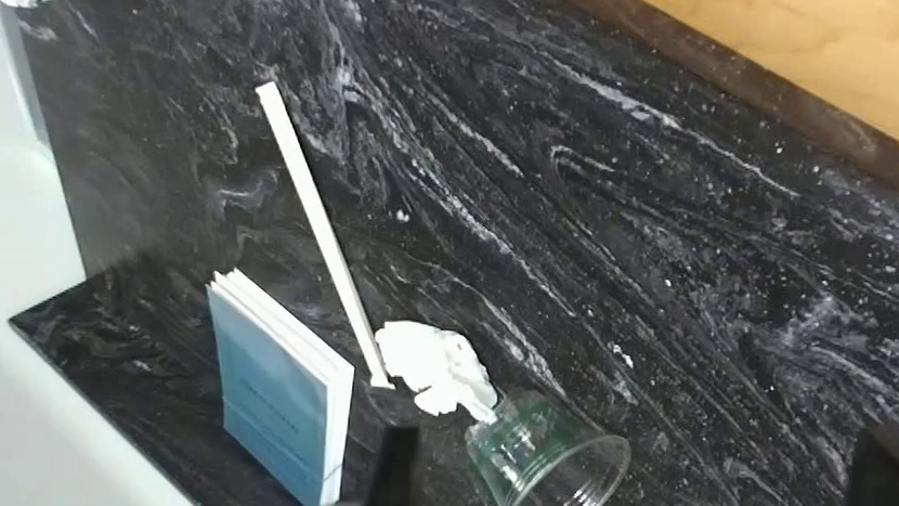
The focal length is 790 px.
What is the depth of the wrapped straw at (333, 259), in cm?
58.6
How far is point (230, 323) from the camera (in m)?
0.703
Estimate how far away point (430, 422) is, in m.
0.628
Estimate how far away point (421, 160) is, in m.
0.486
